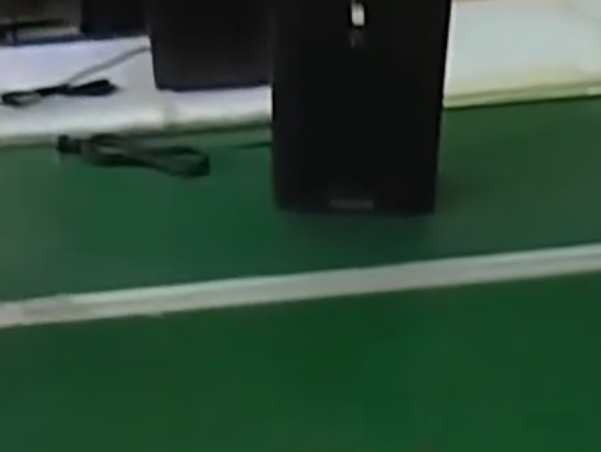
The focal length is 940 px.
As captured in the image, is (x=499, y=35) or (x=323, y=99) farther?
(x=499, y=35)

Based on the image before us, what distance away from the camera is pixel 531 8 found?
1679 millimetres

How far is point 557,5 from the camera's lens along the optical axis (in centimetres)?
169.5

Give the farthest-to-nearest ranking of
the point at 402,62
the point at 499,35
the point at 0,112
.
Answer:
1. the point at 499,35
2. the point at 0,112
3. the point at 402,62

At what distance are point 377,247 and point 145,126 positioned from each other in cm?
39.0

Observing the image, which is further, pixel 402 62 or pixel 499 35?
pixel 499 35

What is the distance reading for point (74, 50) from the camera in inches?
60.73

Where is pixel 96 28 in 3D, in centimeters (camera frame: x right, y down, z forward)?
(-37.6, -36.1, 173.7)

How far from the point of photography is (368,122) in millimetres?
1092

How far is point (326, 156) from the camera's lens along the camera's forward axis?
1115mm

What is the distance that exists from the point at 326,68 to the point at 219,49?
38.7cm

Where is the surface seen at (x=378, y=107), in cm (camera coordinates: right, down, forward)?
(8.6, -13.0, 108.3)

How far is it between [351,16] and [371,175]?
181 mm

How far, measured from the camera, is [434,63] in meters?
1.06

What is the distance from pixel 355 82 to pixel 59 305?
0.41 m

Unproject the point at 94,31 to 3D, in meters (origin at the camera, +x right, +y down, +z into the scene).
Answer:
(-0.382, -0.358, 1.750)

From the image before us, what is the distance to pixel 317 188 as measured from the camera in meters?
1.13

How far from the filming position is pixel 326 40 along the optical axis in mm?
1060

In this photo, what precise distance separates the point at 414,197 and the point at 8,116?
61.5cm

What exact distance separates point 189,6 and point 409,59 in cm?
47.6

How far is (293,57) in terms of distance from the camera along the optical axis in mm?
1075

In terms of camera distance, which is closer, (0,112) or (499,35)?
(0,112)

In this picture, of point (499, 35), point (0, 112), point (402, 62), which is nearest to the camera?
point (402, 62)
